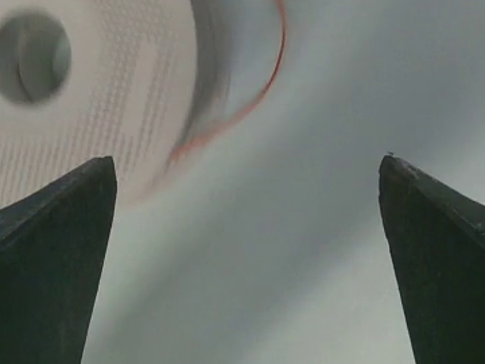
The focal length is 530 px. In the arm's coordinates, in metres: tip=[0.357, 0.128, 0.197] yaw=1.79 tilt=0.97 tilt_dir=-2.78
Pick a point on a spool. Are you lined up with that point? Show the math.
Spool: at (28, 61)
Spot straight below the gripper: (308, 154)
Gap right in the image ≈ -0.163 m
Gap up in the image ≈ 0.058 m
Image right, in the arm's axes = (cos(yaw), sin(yaw)) = (cos(1.79), sin(1.79)) = (-0.217, 0.976)
Image up, in the arm's axes = (-sin(yaw), cos(yaw)) = (-0.976, -0.217)
Move = gap right * image right + gap up * image up = -0.163 * (-0.217, 0.976) + 0.058 * (-0.976, -0.217) = (-0.021, -0.172) m
New position = tip + move = (0.357, 0.128) + (-0.021, -0.172) = (0.336, -0.044) m
Length of the move = sqrt((-0.021)^2 + (-0.172)^2) = 0.173 m
Lined up (within 0.02 m)? 0.173 >= 0.02, so no
